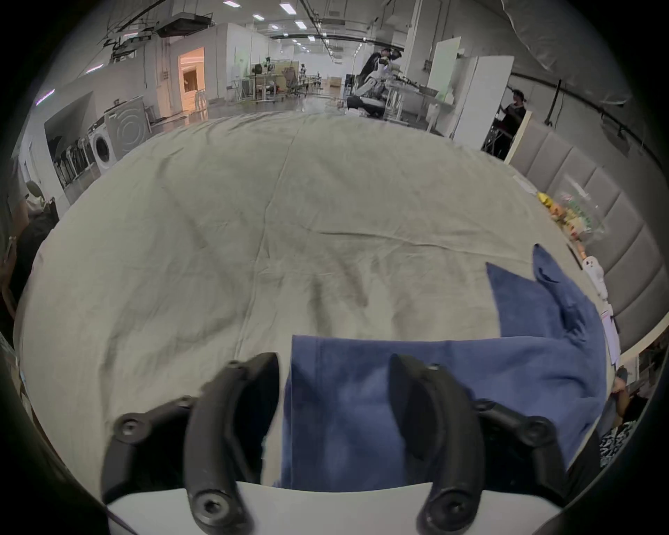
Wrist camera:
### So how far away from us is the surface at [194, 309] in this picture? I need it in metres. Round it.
Approximately 0.12 metres.

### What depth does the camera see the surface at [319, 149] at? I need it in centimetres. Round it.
Maybe 33 centimetres.

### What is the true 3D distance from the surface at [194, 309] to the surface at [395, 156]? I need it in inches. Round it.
Somewhere around 16 inches.

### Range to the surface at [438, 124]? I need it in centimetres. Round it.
282 centimetres from the camera.

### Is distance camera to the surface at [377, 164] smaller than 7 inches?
no

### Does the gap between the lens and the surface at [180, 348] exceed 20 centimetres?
no

